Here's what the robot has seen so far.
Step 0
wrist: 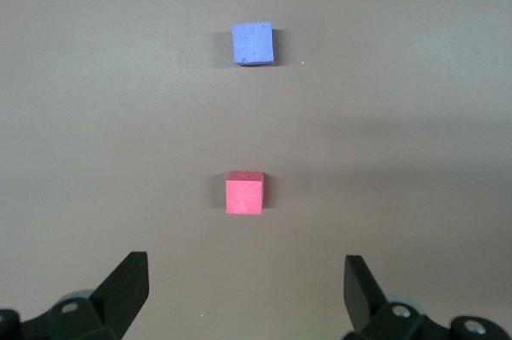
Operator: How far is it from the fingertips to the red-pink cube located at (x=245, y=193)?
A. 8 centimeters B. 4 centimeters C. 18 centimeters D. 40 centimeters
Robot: D
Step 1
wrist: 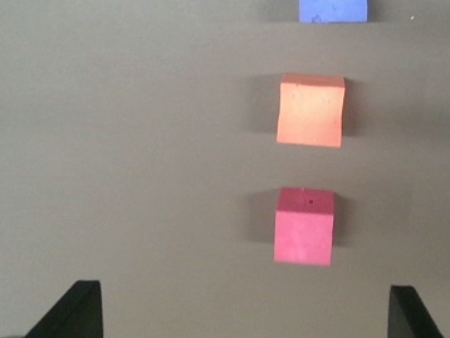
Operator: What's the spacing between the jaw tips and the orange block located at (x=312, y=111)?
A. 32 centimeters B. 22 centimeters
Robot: A
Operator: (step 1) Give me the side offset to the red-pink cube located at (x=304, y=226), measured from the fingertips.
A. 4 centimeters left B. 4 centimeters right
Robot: B
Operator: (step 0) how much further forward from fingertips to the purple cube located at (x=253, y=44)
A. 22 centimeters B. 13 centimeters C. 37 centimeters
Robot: C
